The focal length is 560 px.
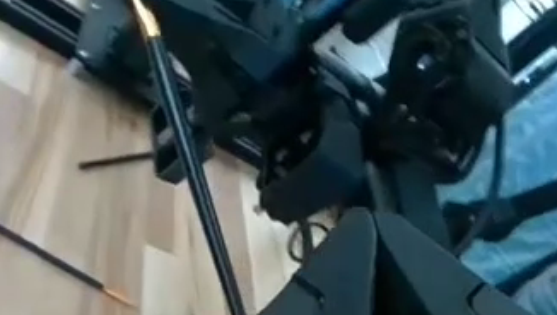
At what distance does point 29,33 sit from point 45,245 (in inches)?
10.02

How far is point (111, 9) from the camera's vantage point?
0.681 metres

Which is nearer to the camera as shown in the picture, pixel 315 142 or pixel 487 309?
pixel 487 309

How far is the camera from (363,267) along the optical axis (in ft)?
0.255

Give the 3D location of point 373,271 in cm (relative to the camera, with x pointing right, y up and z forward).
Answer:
(1.4, -1.6, 8.0)

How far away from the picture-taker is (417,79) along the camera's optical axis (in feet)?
1.044

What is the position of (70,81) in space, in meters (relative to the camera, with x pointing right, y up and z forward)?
(-0.212, 0.078, 0.580)

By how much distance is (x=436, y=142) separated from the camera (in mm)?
331

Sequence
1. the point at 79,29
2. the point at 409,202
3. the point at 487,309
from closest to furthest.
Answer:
1. the point at 487,309
2. the point at 409,202
3. the point at 79,29

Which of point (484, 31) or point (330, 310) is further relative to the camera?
point (484, 31)

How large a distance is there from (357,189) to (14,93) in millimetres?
361

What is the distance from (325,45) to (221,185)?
0.383 metres

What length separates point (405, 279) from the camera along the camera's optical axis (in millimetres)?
74

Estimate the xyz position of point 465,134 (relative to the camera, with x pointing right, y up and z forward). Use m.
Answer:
(0.116, 0.014, 0.334)

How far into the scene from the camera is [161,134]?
0.357m

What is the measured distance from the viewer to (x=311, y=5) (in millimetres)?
288

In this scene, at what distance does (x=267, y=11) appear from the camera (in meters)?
0.294

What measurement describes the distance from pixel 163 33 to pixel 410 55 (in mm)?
143

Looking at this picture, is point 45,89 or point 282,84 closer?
point 282,84

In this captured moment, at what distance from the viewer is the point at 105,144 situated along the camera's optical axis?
0.558 meters

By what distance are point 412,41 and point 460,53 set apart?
2.9 cm

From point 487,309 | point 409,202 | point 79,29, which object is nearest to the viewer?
point 487,309

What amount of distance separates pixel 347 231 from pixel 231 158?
0.636 meters
